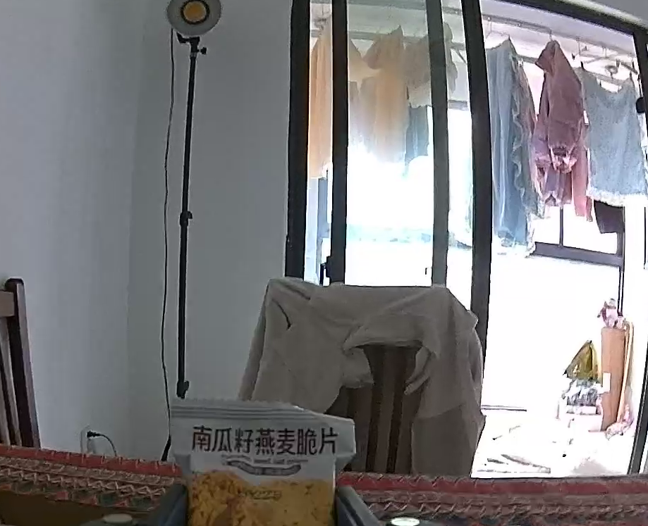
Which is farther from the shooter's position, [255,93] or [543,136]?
[543,136]

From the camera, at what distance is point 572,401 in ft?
11.207

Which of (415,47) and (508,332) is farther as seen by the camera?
(508,332)

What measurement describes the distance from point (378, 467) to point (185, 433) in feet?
3.416

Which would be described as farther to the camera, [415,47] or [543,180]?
[543,180]

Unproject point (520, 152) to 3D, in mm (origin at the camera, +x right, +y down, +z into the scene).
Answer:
(981, -587, 2478)

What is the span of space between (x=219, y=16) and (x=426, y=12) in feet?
3.127

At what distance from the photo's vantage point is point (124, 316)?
1.787 meters

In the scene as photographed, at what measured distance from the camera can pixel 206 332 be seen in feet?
5.986

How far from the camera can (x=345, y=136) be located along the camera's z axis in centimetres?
197.5

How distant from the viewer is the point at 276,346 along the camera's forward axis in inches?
44.46

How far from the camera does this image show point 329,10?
207.6 cm

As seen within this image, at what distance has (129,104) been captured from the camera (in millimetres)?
1779

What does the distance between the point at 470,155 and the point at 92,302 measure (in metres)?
1.512

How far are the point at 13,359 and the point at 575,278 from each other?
3562mm

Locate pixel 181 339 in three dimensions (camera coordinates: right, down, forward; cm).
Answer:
(-45.7, 24.1, 163.1)

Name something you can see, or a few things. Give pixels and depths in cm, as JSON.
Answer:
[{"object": "beige jacket", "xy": [367, 353], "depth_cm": 112.3}, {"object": "cardboard snack box", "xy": [28, 511], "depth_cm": 30.7}, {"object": "red patterned cloth", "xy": [578, 522], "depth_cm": 45.2}]

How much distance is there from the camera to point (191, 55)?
1673 millimetres
